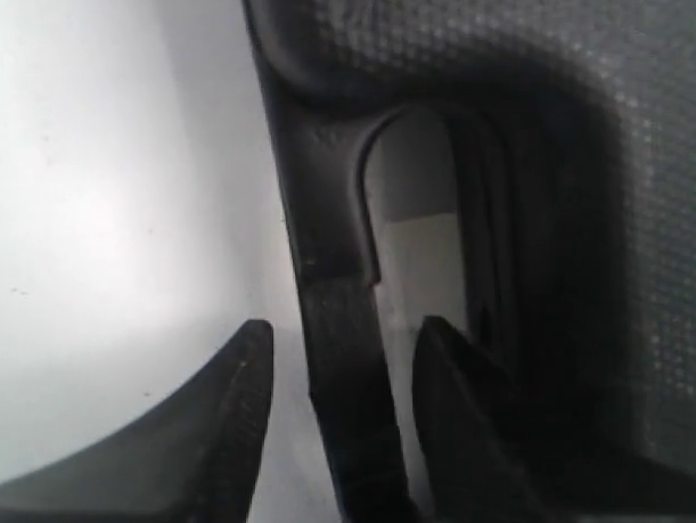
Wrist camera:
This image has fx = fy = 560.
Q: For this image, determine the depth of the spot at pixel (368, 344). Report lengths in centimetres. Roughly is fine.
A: 11 centimetres
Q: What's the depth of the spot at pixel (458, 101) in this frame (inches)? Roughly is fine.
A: 3 inches
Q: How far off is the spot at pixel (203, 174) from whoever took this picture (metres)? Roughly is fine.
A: 0.12 metres
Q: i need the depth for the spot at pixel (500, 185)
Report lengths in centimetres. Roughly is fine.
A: 10 centimetres
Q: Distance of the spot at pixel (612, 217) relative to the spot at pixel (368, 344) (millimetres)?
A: 47 millimetres
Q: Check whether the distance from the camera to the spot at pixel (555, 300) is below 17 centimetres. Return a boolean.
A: true
